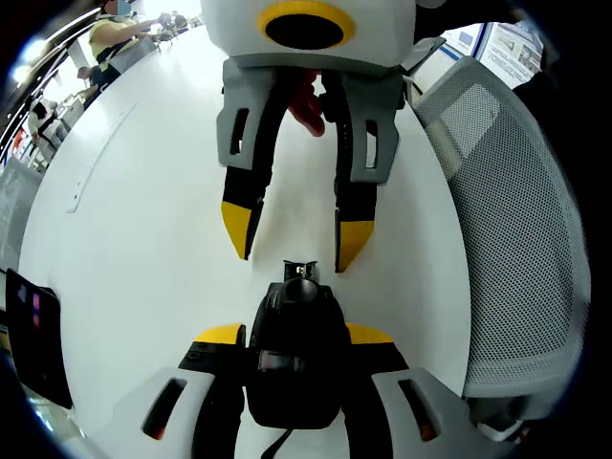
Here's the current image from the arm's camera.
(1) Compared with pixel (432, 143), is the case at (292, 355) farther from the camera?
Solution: no
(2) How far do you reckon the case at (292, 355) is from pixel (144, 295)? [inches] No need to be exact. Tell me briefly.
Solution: A straight line from the case at (292, 355) to pixel (144, 295) would be 7 inches long.
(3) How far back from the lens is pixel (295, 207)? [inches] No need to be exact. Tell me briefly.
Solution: From the viewpoint of this photo, pixel (295, 207) is 8 inches away.
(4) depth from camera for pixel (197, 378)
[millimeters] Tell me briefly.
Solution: Pixel (197, 378) is at a depth of 51 millimeters.
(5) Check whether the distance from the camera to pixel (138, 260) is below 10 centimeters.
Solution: no
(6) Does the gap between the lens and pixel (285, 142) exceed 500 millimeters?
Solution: no
